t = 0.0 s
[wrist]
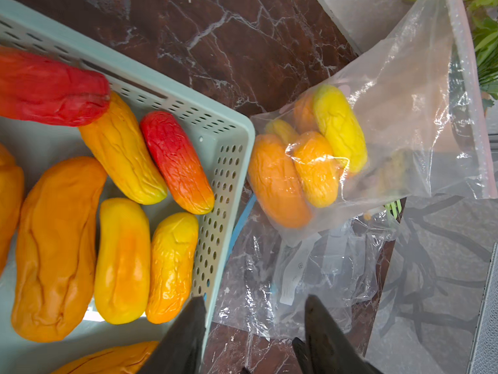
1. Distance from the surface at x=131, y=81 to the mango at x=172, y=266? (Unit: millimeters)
176mm
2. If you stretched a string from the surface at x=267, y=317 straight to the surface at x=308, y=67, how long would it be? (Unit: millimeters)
426mm
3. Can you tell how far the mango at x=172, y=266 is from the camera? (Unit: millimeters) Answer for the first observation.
243mm
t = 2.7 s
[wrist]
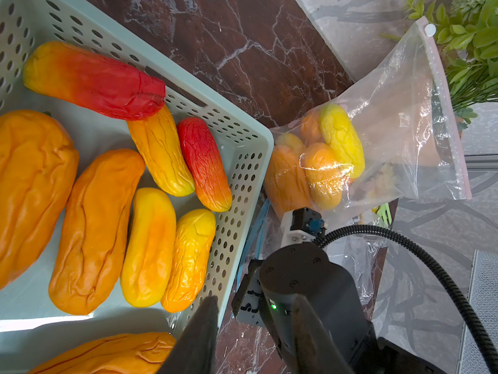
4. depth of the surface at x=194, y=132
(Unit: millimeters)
265mm
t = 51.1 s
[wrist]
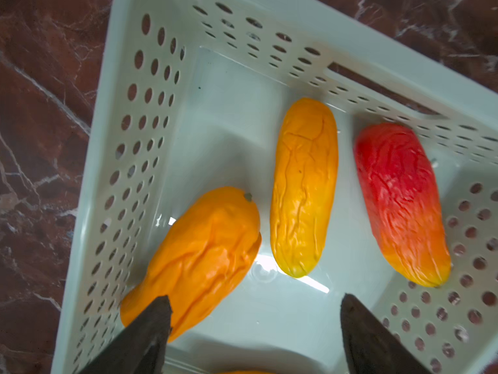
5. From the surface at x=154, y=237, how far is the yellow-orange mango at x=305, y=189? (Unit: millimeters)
144mm
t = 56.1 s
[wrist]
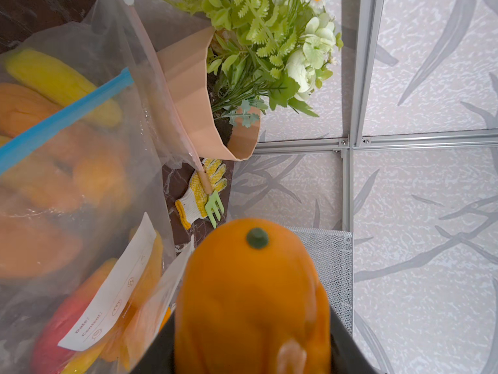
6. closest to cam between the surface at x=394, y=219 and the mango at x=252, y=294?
the mango at x=252, y=294
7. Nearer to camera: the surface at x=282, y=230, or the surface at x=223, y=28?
the surface at x=282, y=230
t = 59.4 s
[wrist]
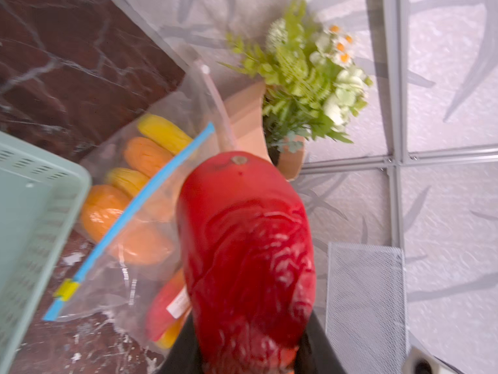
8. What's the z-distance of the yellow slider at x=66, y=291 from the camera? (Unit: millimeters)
177mm
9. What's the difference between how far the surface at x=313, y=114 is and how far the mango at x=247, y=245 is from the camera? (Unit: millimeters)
246mm
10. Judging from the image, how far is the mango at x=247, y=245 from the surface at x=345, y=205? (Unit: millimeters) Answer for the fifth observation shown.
764mm
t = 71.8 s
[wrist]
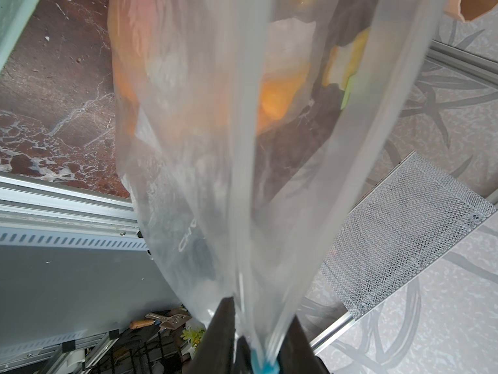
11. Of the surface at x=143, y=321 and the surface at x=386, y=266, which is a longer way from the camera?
the surface at x=143, y=321
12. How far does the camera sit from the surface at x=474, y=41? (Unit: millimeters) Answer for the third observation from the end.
353mm
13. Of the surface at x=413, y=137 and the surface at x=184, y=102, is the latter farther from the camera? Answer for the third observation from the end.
no
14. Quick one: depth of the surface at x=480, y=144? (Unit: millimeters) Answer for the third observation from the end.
559mm
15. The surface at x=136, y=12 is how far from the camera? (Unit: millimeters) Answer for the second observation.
260mm
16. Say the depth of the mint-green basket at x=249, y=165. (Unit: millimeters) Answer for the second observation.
304mm
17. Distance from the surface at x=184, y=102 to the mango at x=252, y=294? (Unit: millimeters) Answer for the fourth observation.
289mm
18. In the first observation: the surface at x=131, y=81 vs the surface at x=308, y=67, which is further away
the surface at x=308, y=67
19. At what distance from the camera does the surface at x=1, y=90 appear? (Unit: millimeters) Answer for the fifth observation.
255mm
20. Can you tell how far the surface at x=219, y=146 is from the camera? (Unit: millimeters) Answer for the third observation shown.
178mm
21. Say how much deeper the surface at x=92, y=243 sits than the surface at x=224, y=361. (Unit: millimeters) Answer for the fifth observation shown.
264mm
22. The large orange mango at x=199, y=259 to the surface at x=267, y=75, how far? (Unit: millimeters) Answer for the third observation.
131mm
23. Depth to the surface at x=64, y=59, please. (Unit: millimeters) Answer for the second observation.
187mm
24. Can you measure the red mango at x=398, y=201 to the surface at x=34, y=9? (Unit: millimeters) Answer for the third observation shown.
288mm
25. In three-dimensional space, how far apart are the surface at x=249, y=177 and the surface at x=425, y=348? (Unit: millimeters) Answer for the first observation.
683mm
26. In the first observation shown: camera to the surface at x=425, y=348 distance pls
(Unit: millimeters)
571mm
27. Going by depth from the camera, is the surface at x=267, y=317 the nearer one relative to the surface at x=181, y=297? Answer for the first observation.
no
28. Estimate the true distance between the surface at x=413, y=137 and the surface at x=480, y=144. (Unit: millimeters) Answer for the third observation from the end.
153mm
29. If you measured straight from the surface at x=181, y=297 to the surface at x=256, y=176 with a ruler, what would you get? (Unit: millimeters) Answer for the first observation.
161mm
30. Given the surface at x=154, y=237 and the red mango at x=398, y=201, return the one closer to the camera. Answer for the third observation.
the red mango at x=398, y=201
